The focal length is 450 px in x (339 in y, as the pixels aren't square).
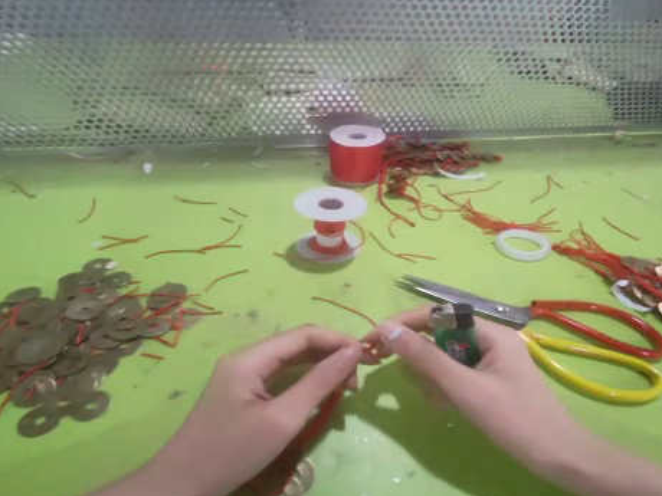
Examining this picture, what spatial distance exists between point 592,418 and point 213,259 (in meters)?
0.326

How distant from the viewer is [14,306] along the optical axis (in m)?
0.359

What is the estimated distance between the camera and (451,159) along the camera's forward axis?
0.570m

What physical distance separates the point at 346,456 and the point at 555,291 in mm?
240

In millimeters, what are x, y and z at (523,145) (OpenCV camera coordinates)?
(275, -194, 616)

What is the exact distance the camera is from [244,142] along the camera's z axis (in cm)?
59.2

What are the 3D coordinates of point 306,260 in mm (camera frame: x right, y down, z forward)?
(-20, 13, 409)

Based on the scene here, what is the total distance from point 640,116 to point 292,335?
0.809 meters

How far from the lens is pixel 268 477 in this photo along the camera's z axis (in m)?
0.253

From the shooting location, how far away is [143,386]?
0.305 m

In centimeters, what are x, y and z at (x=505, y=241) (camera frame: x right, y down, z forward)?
(17.0, -0.9, 42.8)

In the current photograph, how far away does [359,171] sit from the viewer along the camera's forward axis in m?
0.512

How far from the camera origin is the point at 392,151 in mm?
581

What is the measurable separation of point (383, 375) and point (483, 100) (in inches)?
27.73

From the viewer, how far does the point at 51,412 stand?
293 mm

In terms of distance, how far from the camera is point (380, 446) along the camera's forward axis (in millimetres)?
269

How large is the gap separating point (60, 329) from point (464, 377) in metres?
0.282
